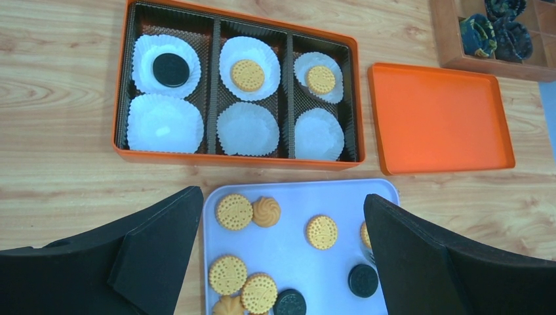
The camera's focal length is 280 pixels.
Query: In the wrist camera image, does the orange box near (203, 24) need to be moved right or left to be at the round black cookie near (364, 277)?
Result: Right
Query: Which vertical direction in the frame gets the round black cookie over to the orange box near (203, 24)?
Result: Up
